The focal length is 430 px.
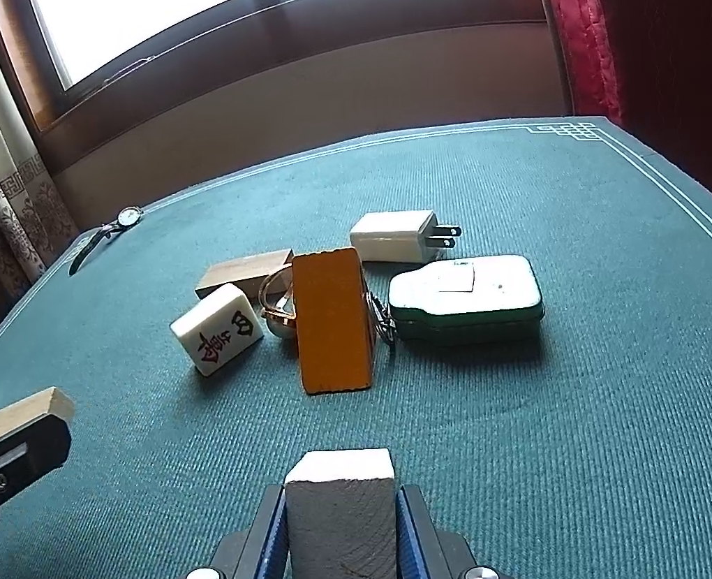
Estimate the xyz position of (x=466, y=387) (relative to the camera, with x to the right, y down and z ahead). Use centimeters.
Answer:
(4.3, 3.6, 15.7)

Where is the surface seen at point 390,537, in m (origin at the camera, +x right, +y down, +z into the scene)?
(0.009, 0.063, 0.096)

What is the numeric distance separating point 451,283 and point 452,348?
1.09 inches

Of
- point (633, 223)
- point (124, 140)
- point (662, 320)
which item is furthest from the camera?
point (124, 140)

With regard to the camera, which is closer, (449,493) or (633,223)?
(449,493)

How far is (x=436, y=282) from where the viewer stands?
0.601ft

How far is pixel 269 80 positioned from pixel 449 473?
2.386ft

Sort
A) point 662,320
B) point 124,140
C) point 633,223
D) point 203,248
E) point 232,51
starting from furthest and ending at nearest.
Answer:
point 124,140 > point 232,51 > point 203,248 > point 633,223 > point 662,320

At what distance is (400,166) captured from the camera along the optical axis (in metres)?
0.38

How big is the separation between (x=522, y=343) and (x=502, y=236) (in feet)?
0.30

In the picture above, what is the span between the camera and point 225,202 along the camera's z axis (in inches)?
16.90

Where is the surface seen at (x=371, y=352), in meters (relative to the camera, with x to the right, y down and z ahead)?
(0.007, 0.026, 0.180)

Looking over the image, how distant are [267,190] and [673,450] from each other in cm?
39.3

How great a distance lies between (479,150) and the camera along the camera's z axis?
1.234ft

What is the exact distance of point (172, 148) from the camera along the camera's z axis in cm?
75.2

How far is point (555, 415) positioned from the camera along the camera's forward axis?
0.446 feet

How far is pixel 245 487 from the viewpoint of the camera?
142mm

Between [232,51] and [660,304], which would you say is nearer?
[660,304]

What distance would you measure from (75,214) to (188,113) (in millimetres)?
373

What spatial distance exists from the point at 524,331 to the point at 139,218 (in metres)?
0.51

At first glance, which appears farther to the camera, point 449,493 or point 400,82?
point 400,82

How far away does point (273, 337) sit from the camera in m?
0.21

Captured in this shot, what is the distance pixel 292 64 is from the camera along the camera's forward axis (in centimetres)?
66.9
